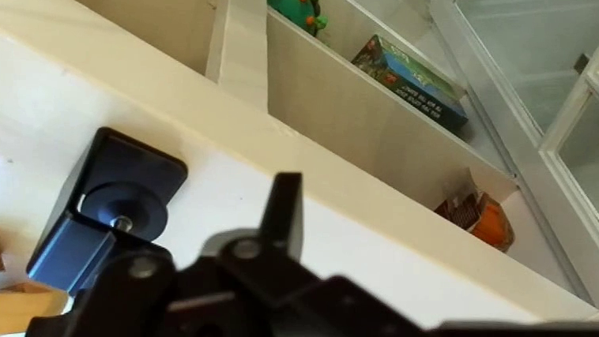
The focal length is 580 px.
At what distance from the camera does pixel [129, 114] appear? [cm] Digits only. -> 31.1
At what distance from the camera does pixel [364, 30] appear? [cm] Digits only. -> 100.2
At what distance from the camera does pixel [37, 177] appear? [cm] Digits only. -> 33.5
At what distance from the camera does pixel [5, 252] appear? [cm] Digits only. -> 36.9
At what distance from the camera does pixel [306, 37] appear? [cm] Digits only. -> 71.2
